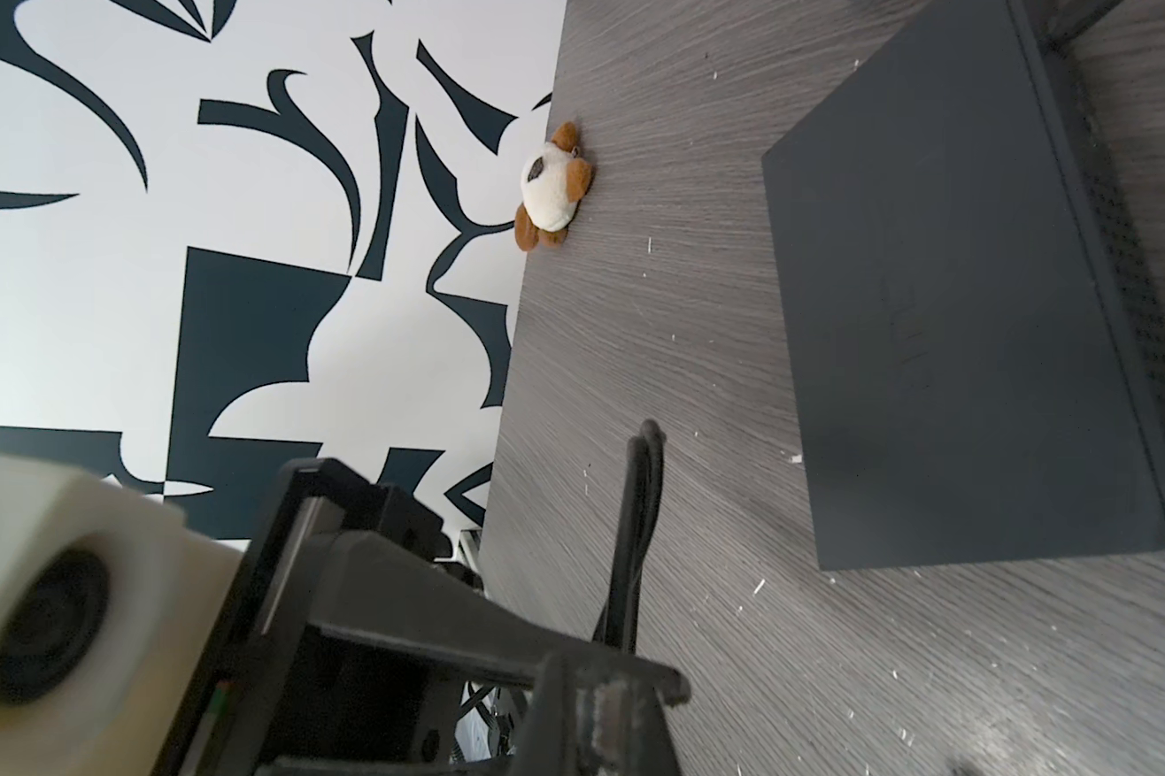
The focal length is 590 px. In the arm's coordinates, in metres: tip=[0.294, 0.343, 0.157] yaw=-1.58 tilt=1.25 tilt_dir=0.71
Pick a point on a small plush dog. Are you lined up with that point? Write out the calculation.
Small plush dog: pixel (557, 178)
Spot straight below the gripper: (1089, 655)
Gap right in the picture ≈ -0.289 m
Gap up in the picture ≈ 0.305 m
Picture right, in the arm's axes = (cos(yaw), sin(yaw)) = (cos(-1.58), sin(-1.58)) = (-0.009, -1.000)
Picture up, in the arm's axes = (-sin(yaw), cos(yaw)) = (1.000, -0.009)
Move = gap right × picture right + gap up × picture up = -0.289 × (-0.009, -1.000) + 0.305 × (1.000, -0.009) = (0.308, 0.286) m
Goal = tip + move = (0.294, 0.343) + (0.308, 0.286) = (0.602, 0.629) m
Distance to move = √(0.308² + 0.286²) = 0.420 m
Lined up (within 0.02 m)? 0.420 ≥ 0.02, so no
